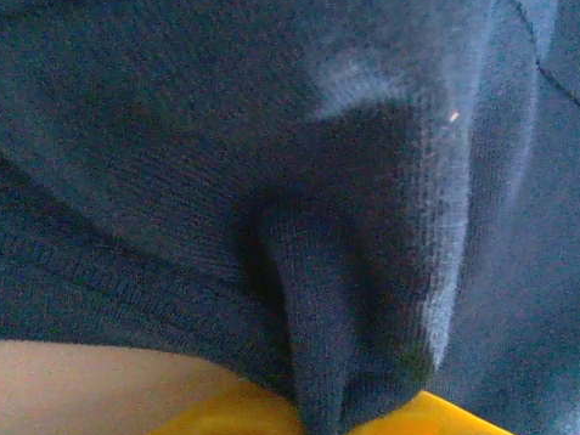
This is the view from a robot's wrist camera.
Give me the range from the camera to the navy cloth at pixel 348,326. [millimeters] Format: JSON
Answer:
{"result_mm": 70}
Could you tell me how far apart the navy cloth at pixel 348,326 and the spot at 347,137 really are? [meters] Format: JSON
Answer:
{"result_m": 0.027}
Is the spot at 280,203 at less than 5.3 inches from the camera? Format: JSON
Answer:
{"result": true}
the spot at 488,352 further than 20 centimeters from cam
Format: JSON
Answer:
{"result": false}
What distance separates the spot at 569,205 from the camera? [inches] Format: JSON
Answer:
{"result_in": 4.4}
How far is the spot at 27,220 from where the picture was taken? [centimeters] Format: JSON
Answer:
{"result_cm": 6.9}
